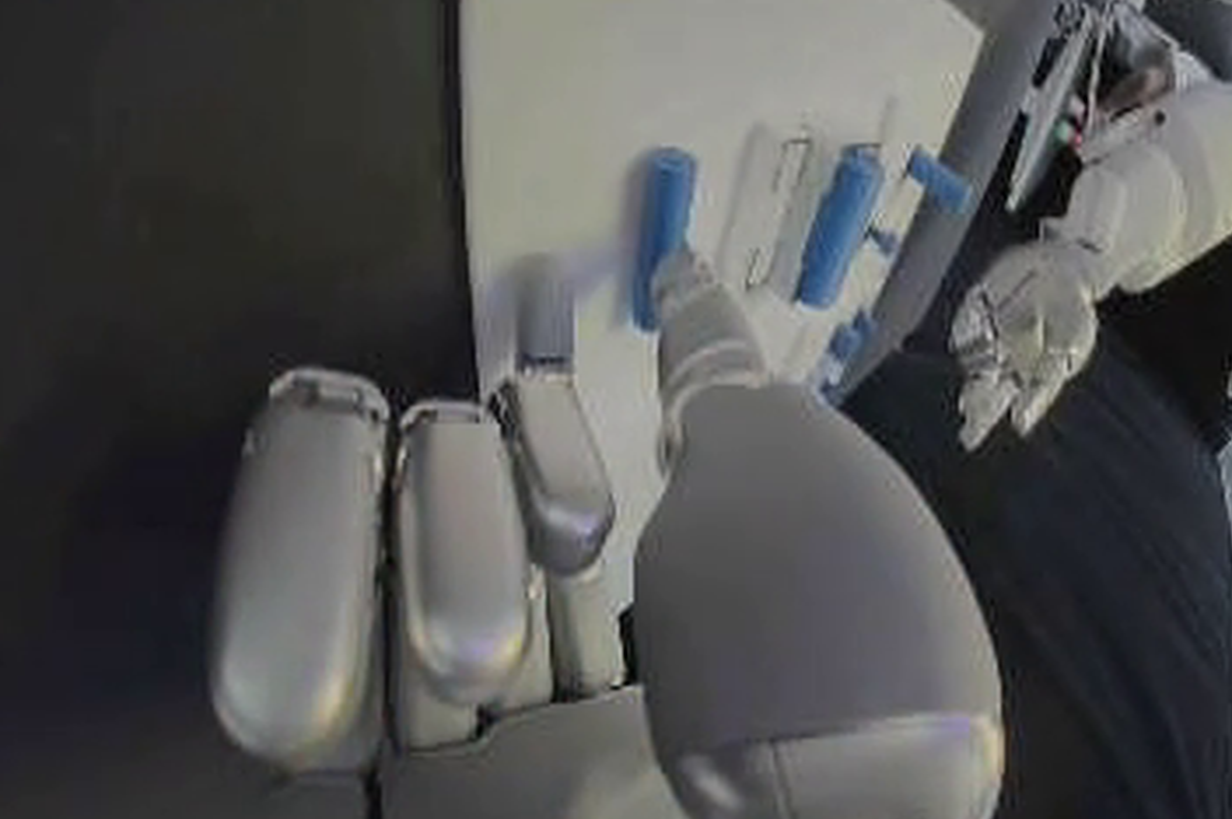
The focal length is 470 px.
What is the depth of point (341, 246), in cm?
9.1
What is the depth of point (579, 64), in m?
0.104
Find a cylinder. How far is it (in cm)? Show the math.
Location: (838, 218)
Edges: (810, 307), (869, 150)
Apparent size = √((869 − 810)² + (307 − 150)²) = 168 px
Actual size ≈ 6.5 cm
Distance = focal length × actual size ÷ apparent size = 470 × 6.5 ÷ 168 = 18.2 cm
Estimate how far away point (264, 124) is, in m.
0.067
